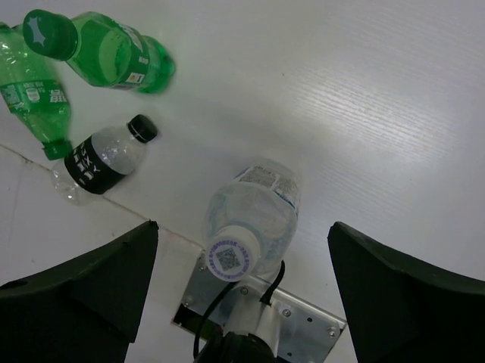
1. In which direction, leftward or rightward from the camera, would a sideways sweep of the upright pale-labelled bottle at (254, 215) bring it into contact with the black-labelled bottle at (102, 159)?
leftward
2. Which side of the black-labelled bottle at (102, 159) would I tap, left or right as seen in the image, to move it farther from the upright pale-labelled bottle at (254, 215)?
right
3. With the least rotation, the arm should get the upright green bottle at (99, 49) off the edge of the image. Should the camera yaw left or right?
right
